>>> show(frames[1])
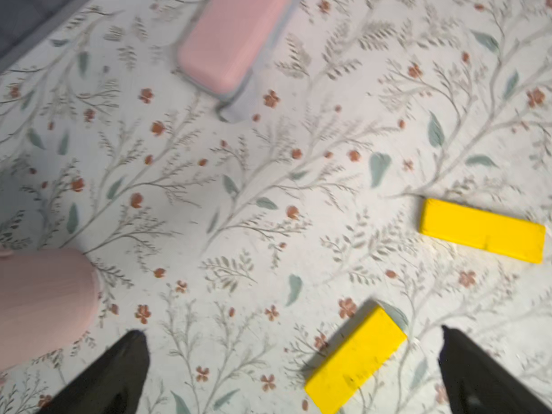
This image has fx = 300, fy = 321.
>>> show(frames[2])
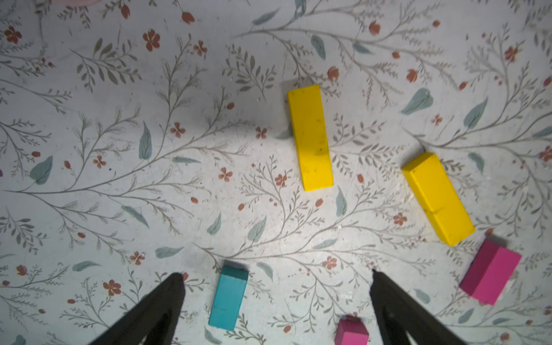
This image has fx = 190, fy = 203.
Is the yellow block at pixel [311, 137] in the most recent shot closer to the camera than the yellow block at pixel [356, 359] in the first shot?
yes
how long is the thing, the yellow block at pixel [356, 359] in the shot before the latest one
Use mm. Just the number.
88
